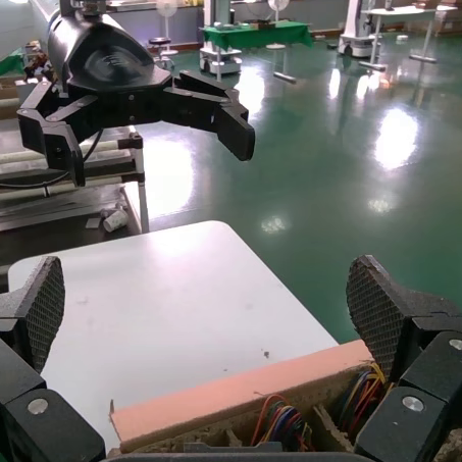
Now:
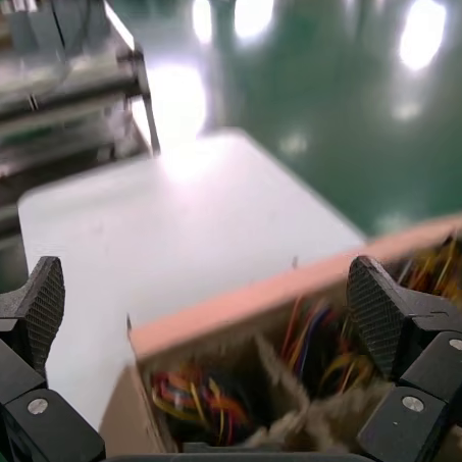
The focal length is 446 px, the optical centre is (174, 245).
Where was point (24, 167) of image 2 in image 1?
[14, 228]
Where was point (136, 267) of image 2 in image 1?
[117, 342]
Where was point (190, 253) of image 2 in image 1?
[170, 333]
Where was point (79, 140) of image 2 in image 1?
[70, 207]
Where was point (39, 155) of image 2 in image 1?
[30, 217]
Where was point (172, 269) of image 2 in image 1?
[152, 347]
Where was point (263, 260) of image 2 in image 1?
[238, 346]
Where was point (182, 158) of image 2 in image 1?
[169, 237]
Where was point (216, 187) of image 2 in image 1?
[199, 270]
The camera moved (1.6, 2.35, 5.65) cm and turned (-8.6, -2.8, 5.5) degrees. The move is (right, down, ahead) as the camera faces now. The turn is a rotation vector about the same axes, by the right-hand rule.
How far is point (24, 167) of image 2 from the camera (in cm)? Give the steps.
In image 1: (14, 228)
Lens distortion: small
Without the rotation = (14, 228) rotated by (8.6, 2.8, -5.5) degrees = (32, 175)
Parallax in x = 32 - 24 = 8 px, too small to triangulate
Depth: about 181.0 cm
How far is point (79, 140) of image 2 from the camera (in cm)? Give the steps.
In image 1: (70, 207)
Lens distortion: small
Without the rotation = (70, 207) rotated by (8.6, 2.8, -5.5) degrees = (84, 148)
Parallax in y = 148 - 140 = 8 px, too small to triangulate
Depth: about 191.3 cm
